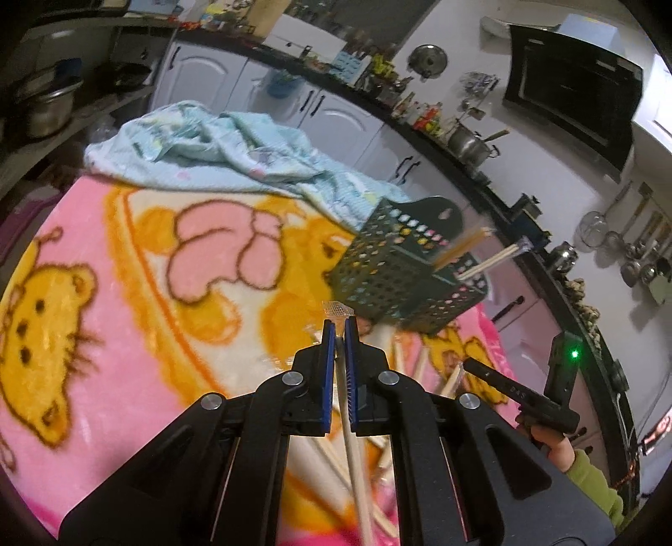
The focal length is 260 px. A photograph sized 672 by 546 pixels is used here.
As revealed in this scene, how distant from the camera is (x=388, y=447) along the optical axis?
195 millimetres

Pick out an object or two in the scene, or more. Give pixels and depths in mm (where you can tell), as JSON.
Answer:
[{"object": "wrapped chopstick", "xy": [350, 440]}, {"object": "green sleeve", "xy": [596, 482]}, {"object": "cluttered black counter", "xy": [420, 113], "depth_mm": 1492}]

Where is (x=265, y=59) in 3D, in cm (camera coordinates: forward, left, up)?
(91.7, 34.1, 100.5)

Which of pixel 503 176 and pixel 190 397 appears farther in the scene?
pixel 503 176

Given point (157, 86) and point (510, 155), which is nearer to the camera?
point (157, 86)

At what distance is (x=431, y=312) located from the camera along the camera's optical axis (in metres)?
0.321

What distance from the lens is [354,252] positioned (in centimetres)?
29.7

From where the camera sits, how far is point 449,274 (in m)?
0.294

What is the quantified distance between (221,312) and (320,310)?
0.359ft

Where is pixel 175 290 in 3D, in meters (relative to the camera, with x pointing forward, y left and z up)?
(0.204, 0.146, -0.021)

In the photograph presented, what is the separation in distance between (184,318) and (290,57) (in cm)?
175.0

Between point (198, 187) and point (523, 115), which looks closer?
point (198, 187)

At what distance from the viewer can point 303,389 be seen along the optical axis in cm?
7.3

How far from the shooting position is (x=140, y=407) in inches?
4.88

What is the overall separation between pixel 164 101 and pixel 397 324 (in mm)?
1472

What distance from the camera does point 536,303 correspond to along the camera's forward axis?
0.500m

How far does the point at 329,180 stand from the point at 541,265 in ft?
1.805

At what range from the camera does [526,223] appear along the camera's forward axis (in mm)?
667
